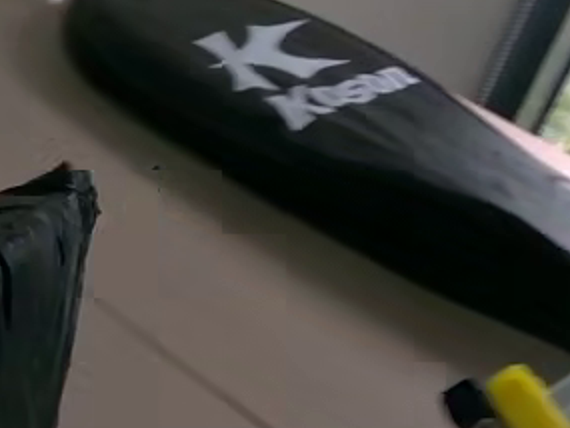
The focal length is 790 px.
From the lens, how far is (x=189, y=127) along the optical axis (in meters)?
0.382

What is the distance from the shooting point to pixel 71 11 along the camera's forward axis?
17.38 inches

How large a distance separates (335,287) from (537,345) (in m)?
0.093

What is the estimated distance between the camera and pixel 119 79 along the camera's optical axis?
0.400 m

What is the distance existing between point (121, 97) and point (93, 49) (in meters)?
0.032

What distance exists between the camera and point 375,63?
484 millimetres

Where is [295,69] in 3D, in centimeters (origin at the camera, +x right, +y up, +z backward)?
(0.6, 8.1, -43.2)

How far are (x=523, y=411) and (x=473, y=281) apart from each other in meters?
0.221

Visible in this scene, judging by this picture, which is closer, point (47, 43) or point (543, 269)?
point (543, 269)

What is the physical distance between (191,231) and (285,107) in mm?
83

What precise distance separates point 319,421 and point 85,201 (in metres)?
0.186

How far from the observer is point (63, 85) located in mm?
411

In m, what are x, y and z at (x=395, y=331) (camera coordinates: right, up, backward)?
(0.044, -0.047, -0.325)

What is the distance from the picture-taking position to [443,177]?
35.6 centimetres

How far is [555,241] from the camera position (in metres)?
0.334

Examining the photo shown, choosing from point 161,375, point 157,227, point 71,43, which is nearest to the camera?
point 161,375

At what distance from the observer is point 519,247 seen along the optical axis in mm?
343

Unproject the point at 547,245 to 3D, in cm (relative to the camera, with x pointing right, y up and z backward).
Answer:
(11.0, -1.3, -33.5)

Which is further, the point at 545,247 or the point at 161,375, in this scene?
the point at 545,247

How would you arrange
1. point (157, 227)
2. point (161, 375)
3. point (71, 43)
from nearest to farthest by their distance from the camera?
point (161, 375) → point (157, 227) → point (71, 43)

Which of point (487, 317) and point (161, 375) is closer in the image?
point (161, 375)

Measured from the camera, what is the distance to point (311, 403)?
0.272m

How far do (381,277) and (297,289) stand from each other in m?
0.048
